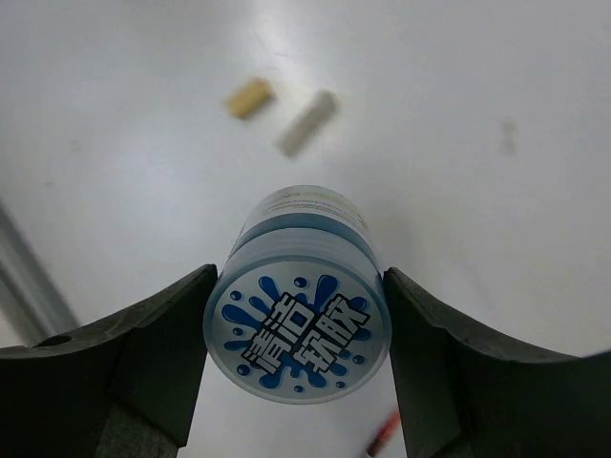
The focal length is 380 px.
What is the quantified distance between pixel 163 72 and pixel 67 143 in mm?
98

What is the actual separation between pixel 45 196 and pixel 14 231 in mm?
43

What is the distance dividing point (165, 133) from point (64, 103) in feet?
0.274

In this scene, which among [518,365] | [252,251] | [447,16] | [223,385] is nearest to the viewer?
[518,365]

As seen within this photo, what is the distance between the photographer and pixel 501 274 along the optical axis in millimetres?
297

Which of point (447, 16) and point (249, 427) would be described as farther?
point (249, 427)

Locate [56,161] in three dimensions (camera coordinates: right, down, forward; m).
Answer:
(-0.207, -0.052, 0.299)

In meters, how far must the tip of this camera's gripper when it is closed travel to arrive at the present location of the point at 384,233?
0.159

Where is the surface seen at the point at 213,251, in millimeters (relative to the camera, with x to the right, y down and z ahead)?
(-82, 20, 305)

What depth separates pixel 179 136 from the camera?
29.0 cm

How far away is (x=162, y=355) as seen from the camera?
94 mm

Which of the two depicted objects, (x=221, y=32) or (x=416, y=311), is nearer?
(x=416, y=311)

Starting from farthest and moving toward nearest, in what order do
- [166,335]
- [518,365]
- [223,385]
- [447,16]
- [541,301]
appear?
[223,385] > [541,301] > [447,16] > [166,335] > [518,365]

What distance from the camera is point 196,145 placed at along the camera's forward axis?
0.954 ft

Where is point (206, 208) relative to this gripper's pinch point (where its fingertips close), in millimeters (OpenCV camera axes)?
(-80, -33, 150)

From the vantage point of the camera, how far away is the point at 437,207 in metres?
0.290

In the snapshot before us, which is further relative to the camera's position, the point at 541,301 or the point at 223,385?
the point at 223,385

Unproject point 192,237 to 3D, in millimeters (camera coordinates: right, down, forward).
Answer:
(-99, 9, 304)

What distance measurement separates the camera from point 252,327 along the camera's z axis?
4.77 inches

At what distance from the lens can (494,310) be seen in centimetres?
30.2

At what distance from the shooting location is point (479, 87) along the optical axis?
0.274m

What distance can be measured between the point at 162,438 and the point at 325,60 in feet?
0.844

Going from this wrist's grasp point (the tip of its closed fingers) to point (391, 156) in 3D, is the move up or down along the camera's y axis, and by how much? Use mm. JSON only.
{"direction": "up", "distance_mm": 72}

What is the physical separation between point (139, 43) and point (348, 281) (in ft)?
0.879

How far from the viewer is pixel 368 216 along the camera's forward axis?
294 millimetres

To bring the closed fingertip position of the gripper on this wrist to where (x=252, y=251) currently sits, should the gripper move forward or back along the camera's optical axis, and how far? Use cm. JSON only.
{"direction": "back", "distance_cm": 3.1}

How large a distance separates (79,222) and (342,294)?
280 millimetres
